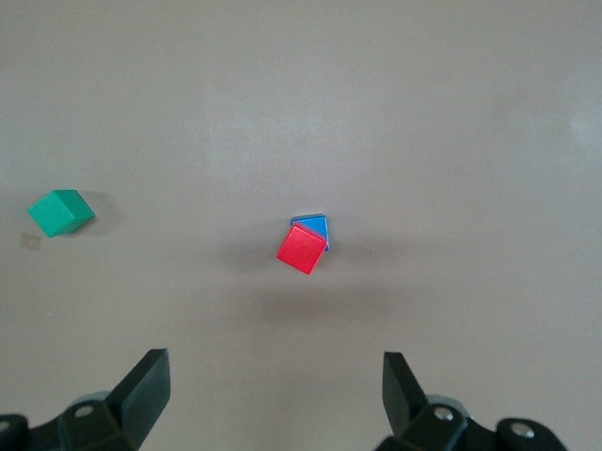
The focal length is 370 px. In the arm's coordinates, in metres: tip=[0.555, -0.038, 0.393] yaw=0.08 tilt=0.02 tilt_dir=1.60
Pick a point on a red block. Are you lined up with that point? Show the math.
Red block: pixel (304, 246)
Spot straight below the gripper: (292, 251)
Offset right in the image: about 0.015 m
Offset up in the image: about 0.007 m
Image right, in the arm's axes = (cos(yaw), sin(yaw)) = (cos(0.08), sin(0.08)) = (0.997, 0.080)
Image up, in the arm's axes = (-sin(yaw), cos(yaw)) = (-0.080, 0.997)
Move = offset right * image right + offset up * image up = 0.015 * (0.997, 0.080) + 0.007 * (-0.080, 0.997) = (0.014, 0.008) m
New position = tip + move = (0.555, -0.038) + (0.014, 0.008) = (0.569, -0.030) m
Length of the move = sqrt(0.014^2 + 0.008^2) = 0.016 m
Lined up (within 0.02 m)? 0.016 < 0.02, so yes
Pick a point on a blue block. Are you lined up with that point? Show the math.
Blue block: pixel (316, 223)
Spot straight below the gripper: (292, 251)
Offset right in the image: about 0.033 m
Offset up in the image: about 0.032 m
Image right, in the arm's axes = (cos(yaw), sin(yaw)) = (cos(0.08), sin(0.08)) = (0.997, 0.080)
Image up, in the arm's axes = (-sin(yaw), cos(yaw)) = (-0.080, 0.997)
Move = offset right * image right + offset up * image up = 0.033 * (0.997, 0.080) + 0.032 * (-0.080, 0.997) = (0.030, 0.035) m
New position = tip + move = (0.555, -0.038) + (0.030, 0.035) = (0.585, -0.003) m
Length of the move = sqrt(0.030^2 + 0.035^2) = 0.046 m
Lined up (within 0.02 m)? 0.046 >= 0.02, so no
